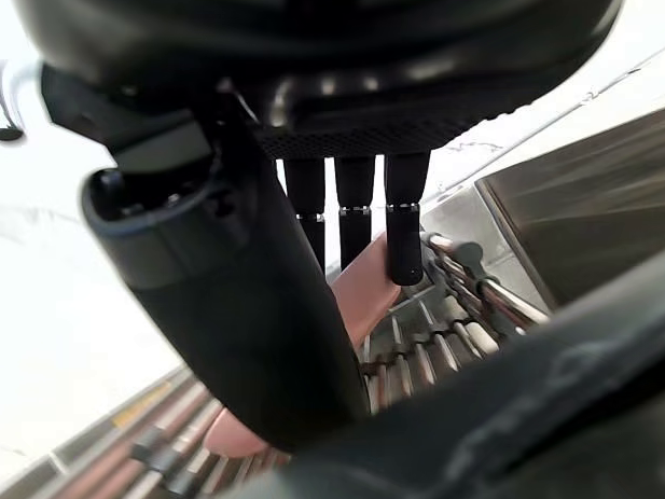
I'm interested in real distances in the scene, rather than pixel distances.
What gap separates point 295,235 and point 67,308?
720mm

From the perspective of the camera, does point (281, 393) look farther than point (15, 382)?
No

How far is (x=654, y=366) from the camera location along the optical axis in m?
0.044

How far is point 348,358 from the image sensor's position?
7.3 cm

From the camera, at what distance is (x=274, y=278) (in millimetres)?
56

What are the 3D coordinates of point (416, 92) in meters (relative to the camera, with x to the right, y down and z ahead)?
(0.014, -0.026, 0.053)

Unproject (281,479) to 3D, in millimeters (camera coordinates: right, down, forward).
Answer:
(-8, 37, 51)

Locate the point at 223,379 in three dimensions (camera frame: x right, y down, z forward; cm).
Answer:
(-2.0, 2.5, 6.1)

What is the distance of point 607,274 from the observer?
20.0cm

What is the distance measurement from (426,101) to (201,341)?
0.186 feet

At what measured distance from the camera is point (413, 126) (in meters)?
0.066

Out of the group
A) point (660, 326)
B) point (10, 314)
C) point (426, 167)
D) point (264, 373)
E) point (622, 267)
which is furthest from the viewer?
point (10, 314)

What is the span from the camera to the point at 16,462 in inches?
25.25

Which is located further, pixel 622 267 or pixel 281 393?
pixel 622 267

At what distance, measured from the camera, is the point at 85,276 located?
57.8cm

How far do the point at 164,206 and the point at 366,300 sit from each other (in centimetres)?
9.7

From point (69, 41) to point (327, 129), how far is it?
0.039 meters

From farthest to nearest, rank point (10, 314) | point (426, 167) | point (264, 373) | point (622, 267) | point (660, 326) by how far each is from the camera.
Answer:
1. point (10, 314)
2. point (622, 267)
3. point (426, 167)
4. point (264, 373)
5. point (660, 326)

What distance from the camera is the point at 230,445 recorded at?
0.329ft

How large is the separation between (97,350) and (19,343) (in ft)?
0.581

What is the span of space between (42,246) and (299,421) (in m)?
0.733

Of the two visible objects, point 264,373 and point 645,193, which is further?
point 645,193

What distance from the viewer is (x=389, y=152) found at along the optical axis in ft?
0.283
